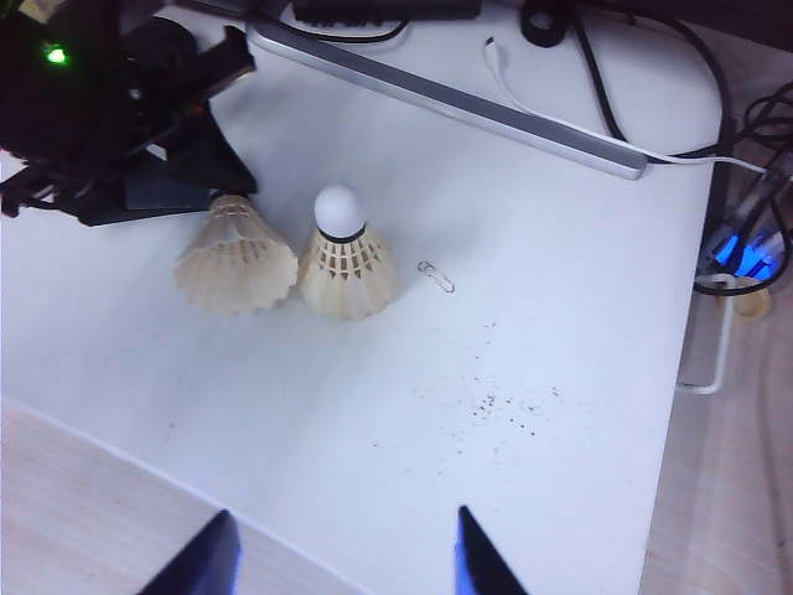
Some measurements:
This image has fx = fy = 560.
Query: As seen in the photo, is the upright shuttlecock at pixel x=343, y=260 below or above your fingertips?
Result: above
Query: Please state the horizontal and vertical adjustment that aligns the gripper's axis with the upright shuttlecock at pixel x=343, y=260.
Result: left 28 millimetres; down 61 millimetres
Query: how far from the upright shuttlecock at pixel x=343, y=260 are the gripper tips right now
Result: 216 millimetres
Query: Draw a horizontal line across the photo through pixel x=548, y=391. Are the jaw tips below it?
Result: yes
